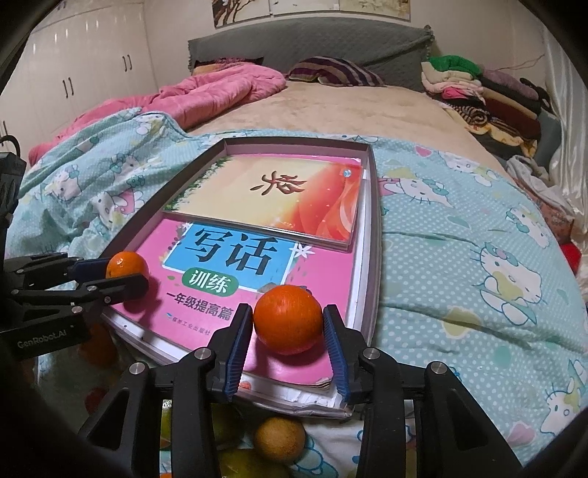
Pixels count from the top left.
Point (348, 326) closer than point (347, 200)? Yes
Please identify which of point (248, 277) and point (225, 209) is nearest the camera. Point (248, 277)
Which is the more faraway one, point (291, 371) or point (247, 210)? Point (247, 210)
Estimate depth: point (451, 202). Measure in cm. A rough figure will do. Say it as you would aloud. Twenty-two centimetres
